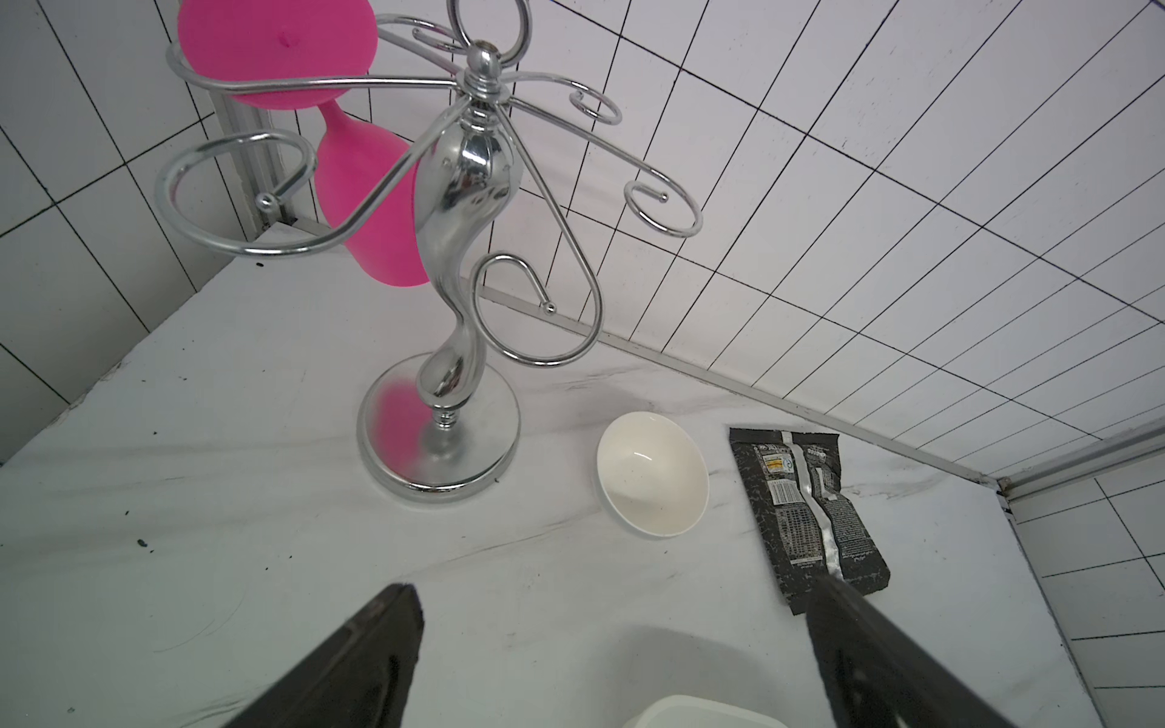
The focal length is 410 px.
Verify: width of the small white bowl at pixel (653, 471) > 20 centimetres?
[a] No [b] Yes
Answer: a
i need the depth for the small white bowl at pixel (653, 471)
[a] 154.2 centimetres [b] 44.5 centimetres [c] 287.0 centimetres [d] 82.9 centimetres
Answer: b
